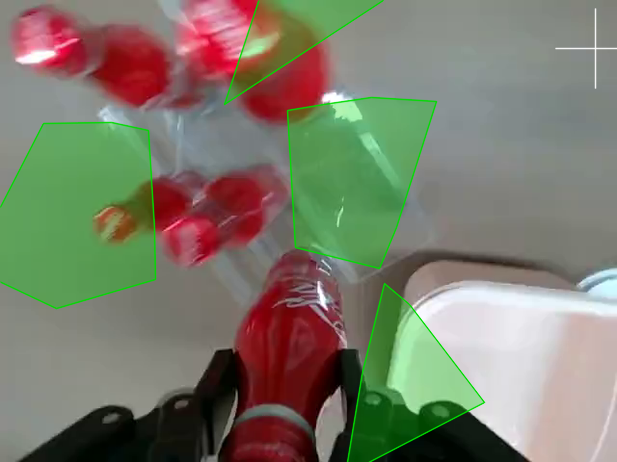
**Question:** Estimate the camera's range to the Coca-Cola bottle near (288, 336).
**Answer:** 0.146 m.

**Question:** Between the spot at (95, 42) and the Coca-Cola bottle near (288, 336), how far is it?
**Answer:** 0.176 m.

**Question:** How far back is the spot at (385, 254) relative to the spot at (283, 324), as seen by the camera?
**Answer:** 0.311 m.

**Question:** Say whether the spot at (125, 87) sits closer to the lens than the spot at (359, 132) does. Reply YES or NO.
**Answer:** YES.

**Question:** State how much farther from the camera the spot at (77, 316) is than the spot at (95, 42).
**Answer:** 0.357 m.

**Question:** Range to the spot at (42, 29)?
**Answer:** 0.171 m.

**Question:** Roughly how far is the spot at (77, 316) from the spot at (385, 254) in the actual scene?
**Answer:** 0.455 m.

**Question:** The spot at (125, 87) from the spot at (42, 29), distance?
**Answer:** 0.060 m.

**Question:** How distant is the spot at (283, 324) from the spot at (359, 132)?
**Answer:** 0.323 m.

